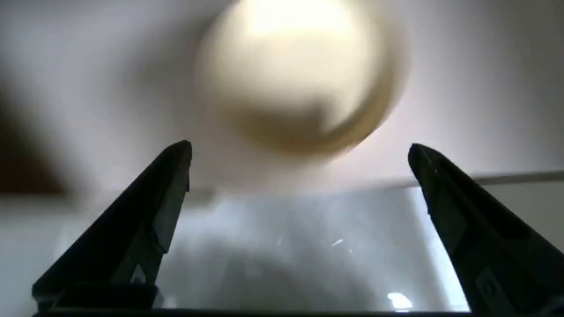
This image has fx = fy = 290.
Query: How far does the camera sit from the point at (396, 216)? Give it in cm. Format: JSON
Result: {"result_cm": 57.9}
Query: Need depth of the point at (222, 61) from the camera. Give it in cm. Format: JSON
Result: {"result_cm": 20.9}
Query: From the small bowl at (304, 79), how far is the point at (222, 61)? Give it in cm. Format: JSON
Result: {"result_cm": 6.1}
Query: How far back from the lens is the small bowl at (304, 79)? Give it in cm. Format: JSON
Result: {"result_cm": 20.4}
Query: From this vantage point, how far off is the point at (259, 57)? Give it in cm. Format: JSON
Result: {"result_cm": 20.6}
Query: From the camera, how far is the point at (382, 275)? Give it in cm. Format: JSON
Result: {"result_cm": 57.4}
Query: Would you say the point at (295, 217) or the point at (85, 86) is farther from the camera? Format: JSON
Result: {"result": "point at (295, 217)"}
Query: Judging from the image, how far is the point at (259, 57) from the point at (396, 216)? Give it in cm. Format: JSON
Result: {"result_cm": 48.4}
